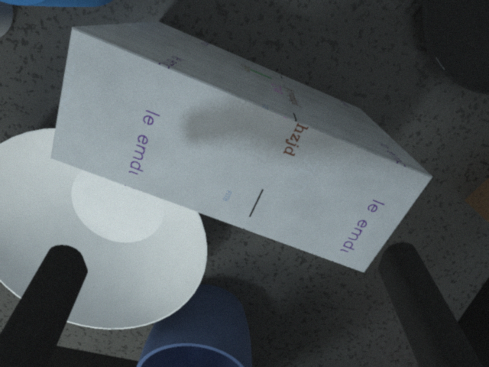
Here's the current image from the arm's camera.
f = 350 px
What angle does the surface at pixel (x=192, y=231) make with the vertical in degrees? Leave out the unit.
37
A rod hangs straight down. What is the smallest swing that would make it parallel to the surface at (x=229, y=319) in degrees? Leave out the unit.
5
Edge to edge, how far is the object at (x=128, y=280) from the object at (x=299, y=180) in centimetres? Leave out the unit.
1.2
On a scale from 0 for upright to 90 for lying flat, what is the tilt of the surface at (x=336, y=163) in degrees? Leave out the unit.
90
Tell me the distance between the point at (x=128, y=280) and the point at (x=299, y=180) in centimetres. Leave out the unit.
30.0
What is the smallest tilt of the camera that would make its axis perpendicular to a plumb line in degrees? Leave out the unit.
64
